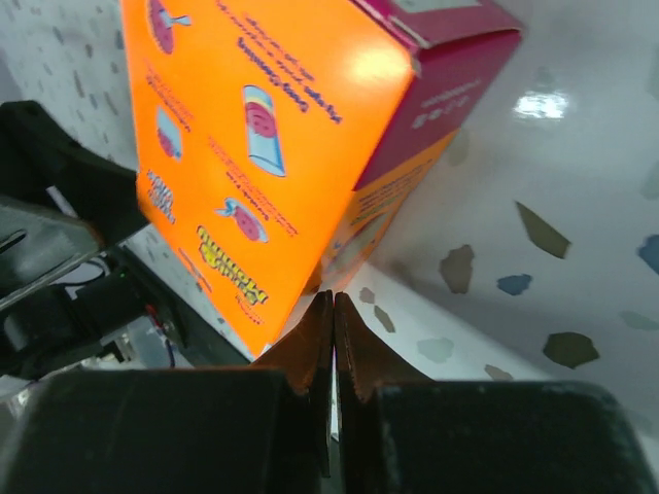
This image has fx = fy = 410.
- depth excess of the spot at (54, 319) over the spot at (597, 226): 30.7 centimeters
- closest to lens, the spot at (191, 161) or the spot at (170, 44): the spot at (170, 44)
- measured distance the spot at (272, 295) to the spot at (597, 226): 9.4 centimeters
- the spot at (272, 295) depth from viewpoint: 13.4 centimeters
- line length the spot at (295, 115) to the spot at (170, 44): 5.2 centimeters
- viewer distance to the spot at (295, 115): 8.6 centimeters
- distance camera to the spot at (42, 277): 18.2 centimeters
